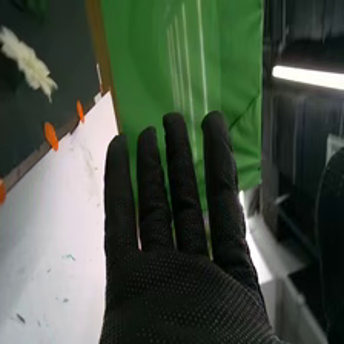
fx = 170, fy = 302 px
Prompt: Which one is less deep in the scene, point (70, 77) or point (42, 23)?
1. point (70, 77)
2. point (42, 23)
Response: 2. point (42, 23)

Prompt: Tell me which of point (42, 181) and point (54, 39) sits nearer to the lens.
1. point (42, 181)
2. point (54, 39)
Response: 1. point (42, 181)

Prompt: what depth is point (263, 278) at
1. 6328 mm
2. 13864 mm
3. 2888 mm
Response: 3. 2888 mm

